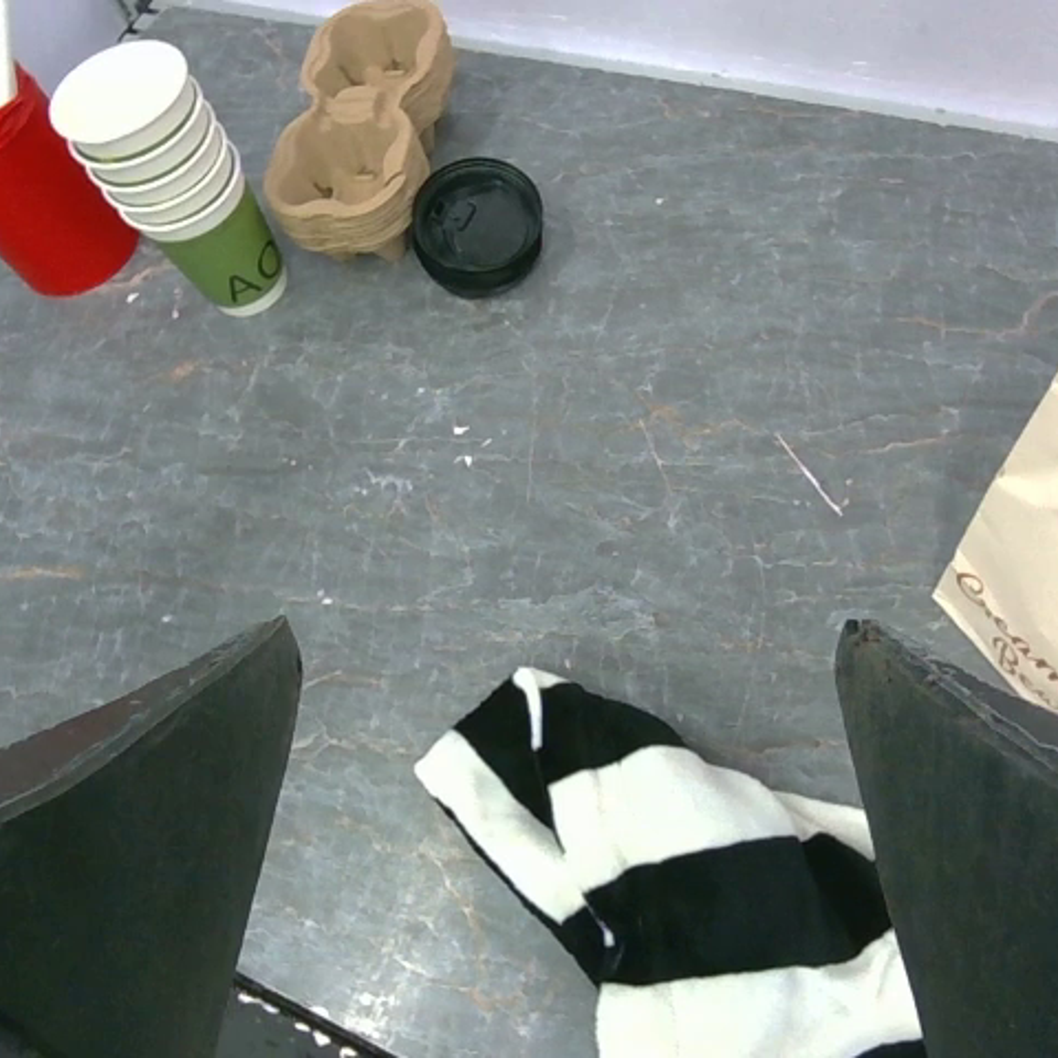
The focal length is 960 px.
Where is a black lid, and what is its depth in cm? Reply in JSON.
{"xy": [479, 199], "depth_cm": 68.4}
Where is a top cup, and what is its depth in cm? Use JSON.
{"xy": [122, 104], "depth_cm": 57.1}
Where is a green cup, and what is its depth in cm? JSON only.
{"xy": [219, 247], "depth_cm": 65.9}
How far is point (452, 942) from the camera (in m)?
0.507
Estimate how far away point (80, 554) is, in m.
0.654
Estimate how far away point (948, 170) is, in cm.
67.7
